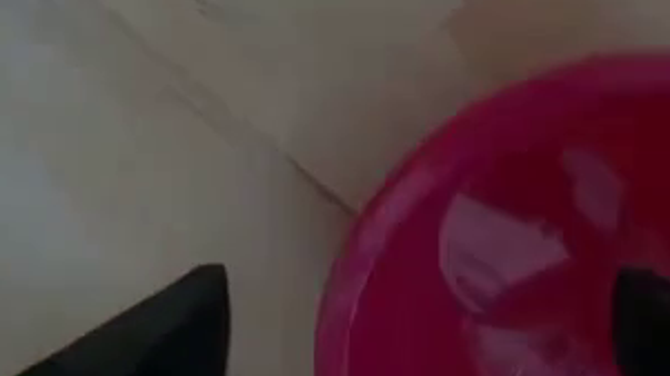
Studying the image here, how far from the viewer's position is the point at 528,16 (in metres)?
0.161

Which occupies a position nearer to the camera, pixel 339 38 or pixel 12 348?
pixel 339 38

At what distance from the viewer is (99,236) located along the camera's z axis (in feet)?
0.576

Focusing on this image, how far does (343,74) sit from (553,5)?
5.0cm

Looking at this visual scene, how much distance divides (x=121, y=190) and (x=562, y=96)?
0.102 metres

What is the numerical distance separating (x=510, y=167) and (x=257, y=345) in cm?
8.1

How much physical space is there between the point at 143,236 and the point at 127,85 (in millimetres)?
38

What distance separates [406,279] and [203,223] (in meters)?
0.052

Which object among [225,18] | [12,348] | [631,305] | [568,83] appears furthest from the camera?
[12,348]

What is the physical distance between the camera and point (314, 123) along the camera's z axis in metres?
0.168

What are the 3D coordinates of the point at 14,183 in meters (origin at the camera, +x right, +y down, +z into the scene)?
(-0.074, -0.001, 0.169)

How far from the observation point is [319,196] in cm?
17.5

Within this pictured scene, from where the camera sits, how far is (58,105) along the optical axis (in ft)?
0.532

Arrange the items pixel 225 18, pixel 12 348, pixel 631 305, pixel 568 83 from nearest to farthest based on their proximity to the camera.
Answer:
pixel 631 305 < pixel 568 83 < pixel 225 18 < pixel 12 348

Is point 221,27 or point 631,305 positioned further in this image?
point 221,27

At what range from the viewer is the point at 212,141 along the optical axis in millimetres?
168

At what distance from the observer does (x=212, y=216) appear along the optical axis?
0.575 ft

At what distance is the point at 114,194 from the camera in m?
0.172

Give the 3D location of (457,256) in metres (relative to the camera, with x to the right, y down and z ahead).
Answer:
(0.028, 0.016, 0.165)

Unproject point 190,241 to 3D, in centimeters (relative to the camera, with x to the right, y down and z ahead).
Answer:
(-3.5, 1.3, 17.8)

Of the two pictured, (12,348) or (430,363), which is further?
(12,348)

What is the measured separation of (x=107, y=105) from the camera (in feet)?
0.534
